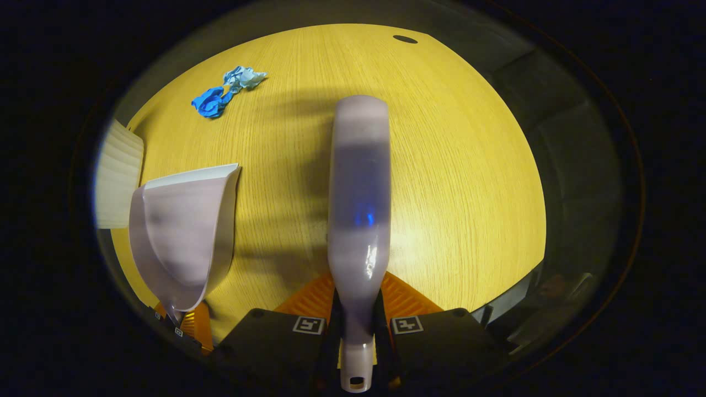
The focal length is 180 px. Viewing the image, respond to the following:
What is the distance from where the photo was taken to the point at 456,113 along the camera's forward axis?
6.19 inches

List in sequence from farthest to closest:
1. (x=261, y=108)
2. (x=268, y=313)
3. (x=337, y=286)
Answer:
1. (x=261, y=108)
2. (x=337, y=286)
3. (x=268, y=313)

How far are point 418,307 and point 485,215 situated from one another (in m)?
0.13

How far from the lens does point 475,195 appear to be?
148 millimetres

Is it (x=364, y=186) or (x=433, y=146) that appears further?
(x=433, y=146)

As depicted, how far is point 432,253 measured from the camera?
0.455ft

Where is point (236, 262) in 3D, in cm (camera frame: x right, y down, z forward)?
(-10.5, 6.1, 12.3)

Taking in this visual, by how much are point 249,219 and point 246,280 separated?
0.211ft

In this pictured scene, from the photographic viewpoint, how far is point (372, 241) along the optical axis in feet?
0.30

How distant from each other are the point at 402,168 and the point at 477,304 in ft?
0.68

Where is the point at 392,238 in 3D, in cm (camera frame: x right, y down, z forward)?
(3.2, 3.3, 13.7)

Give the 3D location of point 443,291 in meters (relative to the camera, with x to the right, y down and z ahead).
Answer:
(0.088, 0.100, 0.137)

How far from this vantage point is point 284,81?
0.14 metres

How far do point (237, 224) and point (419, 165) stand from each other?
17.0 cm

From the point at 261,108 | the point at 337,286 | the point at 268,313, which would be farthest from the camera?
the point at 261,108

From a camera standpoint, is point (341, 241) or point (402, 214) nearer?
point (341, 241)

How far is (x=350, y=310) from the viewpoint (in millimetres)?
89

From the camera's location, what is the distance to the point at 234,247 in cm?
12.5

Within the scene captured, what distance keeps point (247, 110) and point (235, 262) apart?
17.3 centimetres

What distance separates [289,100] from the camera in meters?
0.14

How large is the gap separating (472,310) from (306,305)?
0.20m

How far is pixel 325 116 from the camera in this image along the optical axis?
144mm

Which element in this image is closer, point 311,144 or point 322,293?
point 322,293
